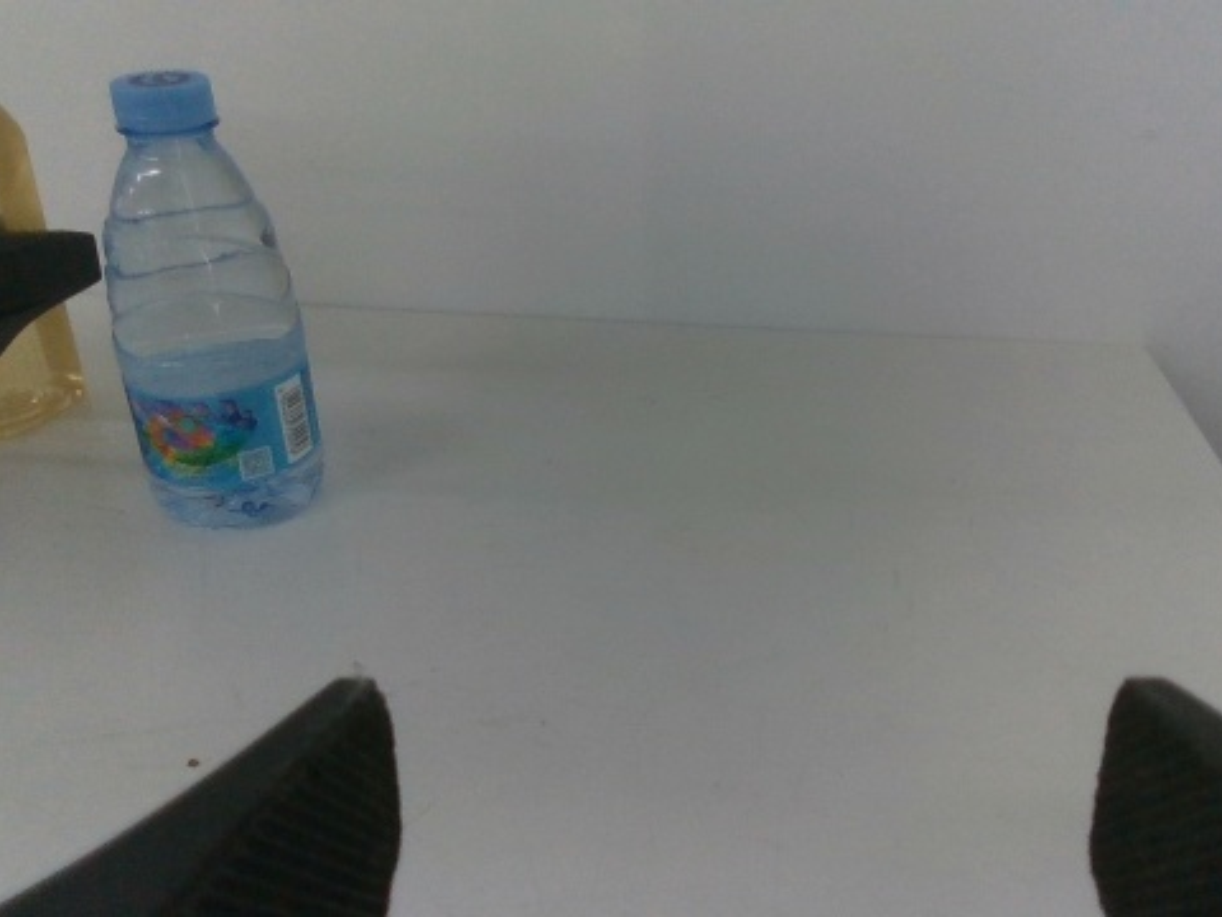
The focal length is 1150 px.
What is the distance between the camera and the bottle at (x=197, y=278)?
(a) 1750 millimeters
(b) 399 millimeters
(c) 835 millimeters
(b)
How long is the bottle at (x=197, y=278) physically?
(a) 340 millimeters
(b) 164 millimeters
(b)
